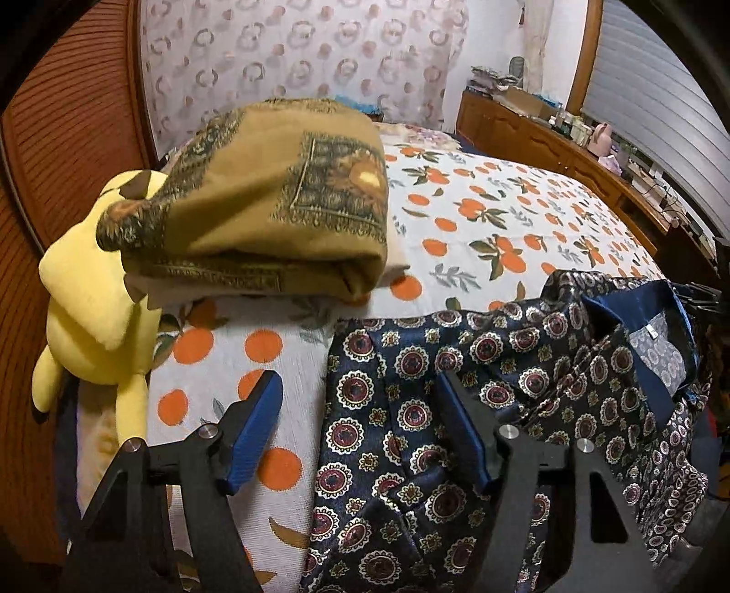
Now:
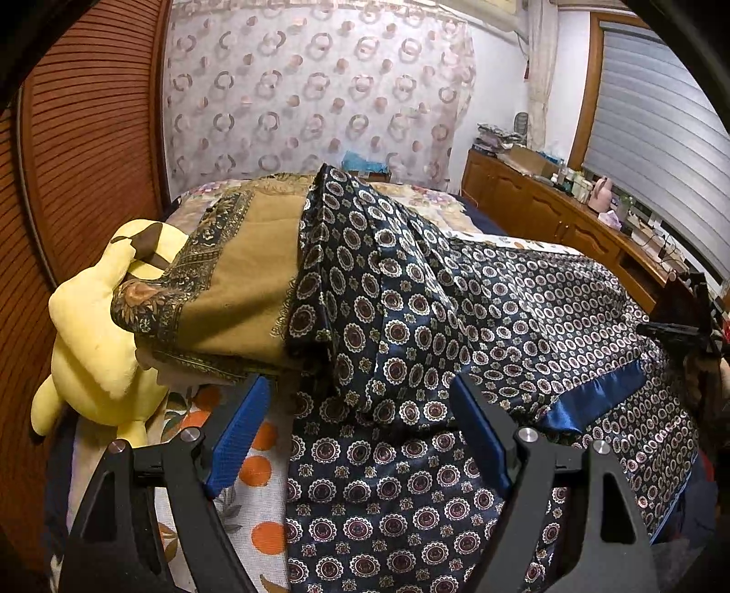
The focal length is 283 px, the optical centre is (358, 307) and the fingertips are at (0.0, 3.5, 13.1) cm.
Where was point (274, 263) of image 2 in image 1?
[270, 158]
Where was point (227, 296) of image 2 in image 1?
[220, 188]
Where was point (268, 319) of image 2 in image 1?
[264, 207]
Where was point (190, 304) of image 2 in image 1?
[179, 201]
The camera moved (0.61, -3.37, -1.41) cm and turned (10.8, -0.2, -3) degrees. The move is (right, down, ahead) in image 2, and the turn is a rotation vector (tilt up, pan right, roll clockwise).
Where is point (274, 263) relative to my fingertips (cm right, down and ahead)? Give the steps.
Match in image 1: (270, 158)
Lens distortion: too large to triangulate
Estimated depth ≈ 17.6 cm
Right of the camera ≈ -5.4 cm
Down from the camera ≈ -2.9 cm
Offset = (right, down, depth) - fingertips = (-5.4, -2.9, 17.6) - (0.0, 3.5, 13.1) = (-5.4, -6.4, 4.5) cm
Would the fingertips close on that exact spot? no
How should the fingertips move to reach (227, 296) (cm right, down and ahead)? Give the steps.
Match in image 1: (220, 188)
Lens distortion: too large to triangulate
Estimated depth ≈ 15.0 cm
Right of the camera ≈ -7.5 cm
Down from the camera ≈ -0.7 cm
Offset = (right, down, depth) - fingertips = (-7.5, -0.7, 15.0) - (0.0, 3.5, 13.1) = (-7.5, -4.2, 1.9) cm
Would the fingertips close on that exact spot? no
